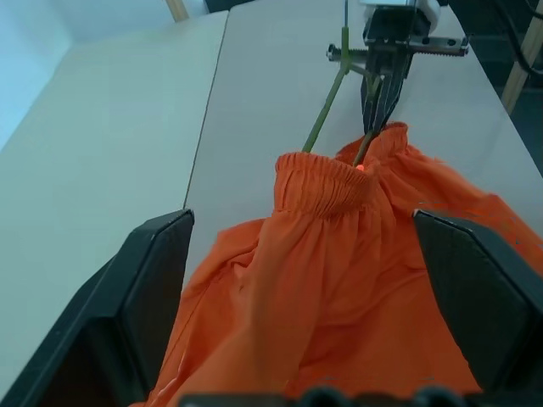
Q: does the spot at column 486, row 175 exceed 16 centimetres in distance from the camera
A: Yes
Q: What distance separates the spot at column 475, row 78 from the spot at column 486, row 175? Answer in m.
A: 0.151 metres or so.
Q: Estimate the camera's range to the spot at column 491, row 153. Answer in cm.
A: Maybe 34.1 centimetres.
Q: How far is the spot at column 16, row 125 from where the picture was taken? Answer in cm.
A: The spot at column 16, row 125 sits about 64.3 centimetres away.
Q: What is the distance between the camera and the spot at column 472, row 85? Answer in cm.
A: 40.0 centimetres, roughly.
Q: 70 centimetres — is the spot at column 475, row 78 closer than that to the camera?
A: Yes
